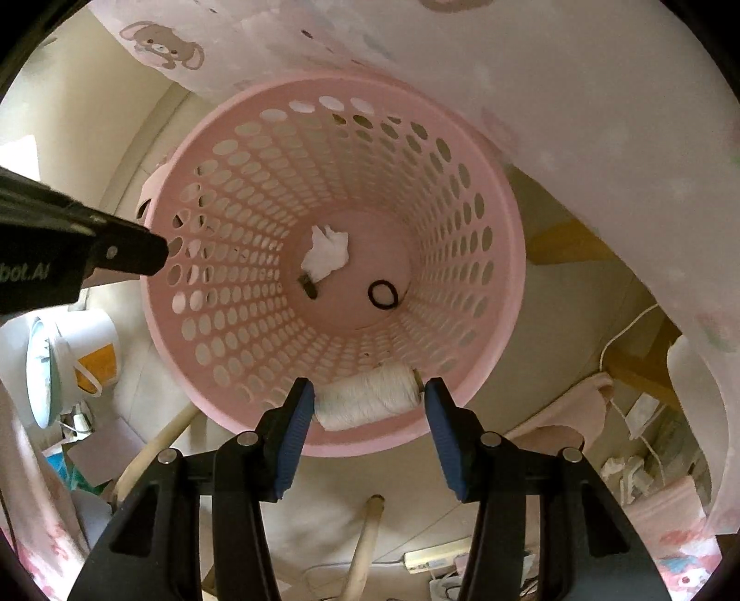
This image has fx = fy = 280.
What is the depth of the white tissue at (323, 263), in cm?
34.5
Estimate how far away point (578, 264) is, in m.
0.334
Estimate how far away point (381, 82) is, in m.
0.126
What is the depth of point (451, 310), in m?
0.209
